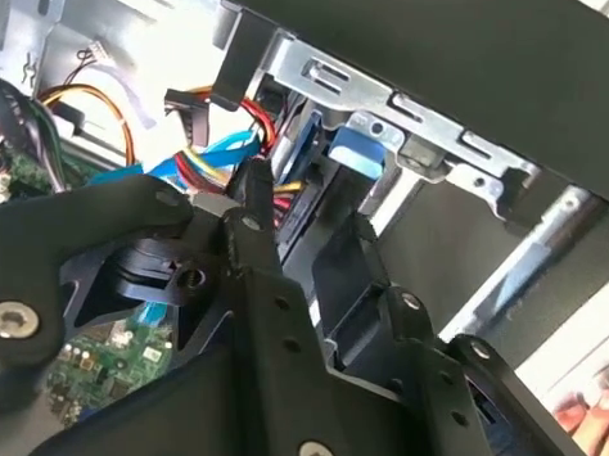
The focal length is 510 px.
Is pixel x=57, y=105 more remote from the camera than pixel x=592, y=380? No
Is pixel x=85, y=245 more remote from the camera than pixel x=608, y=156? No
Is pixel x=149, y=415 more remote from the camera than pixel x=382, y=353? No
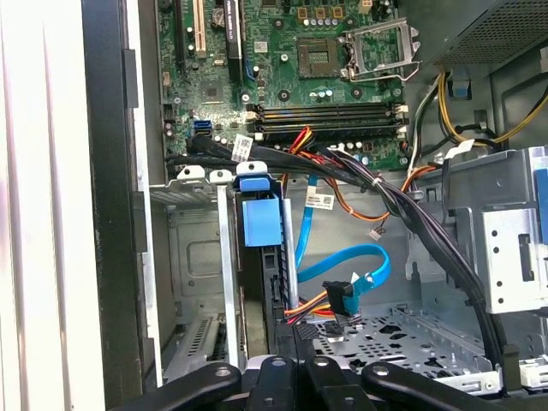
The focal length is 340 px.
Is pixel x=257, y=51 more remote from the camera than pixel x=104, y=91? Yes
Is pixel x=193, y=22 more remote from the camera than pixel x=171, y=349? Yes
